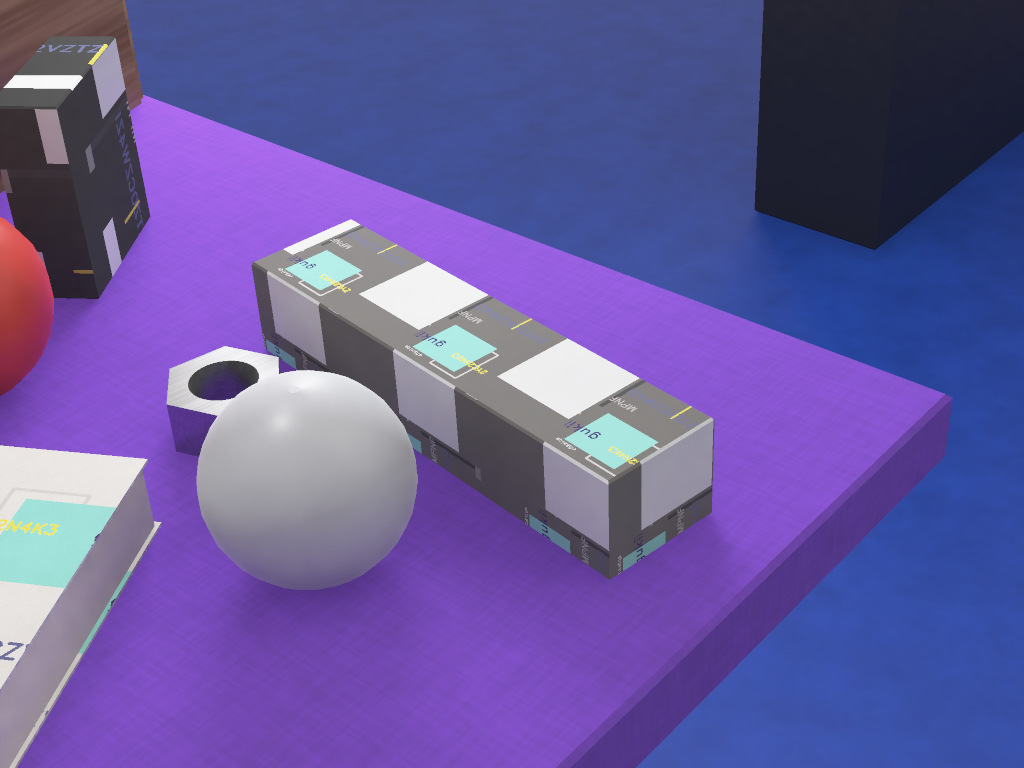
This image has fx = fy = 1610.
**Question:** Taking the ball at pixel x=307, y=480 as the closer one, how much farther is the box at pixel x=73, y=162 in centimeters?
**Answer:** 16.2 cm.

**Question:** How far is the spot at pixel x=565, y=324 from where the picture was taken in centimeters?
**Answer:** 61.9 cm.

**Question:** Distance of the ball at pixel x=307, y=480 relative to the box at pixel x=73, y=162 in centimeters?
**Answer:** 22.7 cm.

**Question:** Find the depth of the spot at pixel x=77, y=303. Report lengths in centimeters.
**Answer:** 64.9 cm.

